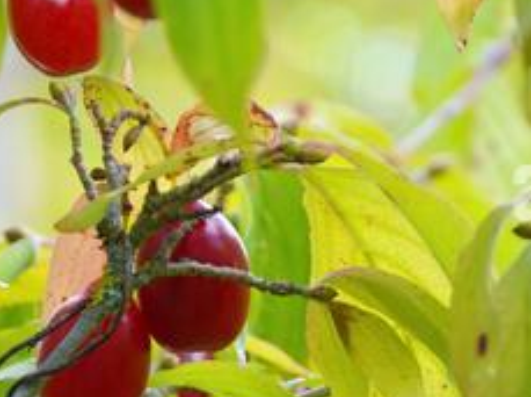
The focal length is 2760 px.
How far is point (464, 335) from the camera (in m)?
0.244
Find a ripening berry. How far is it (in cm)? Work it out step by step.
Position in the image: (198, 296)
Edges: (186, 351), (205, 205)
Apparent span = √((205 − 186)² + (351 − 205)²) = 147 px
True span ≈ 1.5 cm
Distance = focal length × true span ÷ apparent span = 2760 × 1.5 ÷ 147 = 28.2 cm
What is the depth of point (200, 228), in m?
0.289
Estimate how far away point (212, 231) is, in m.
0.289
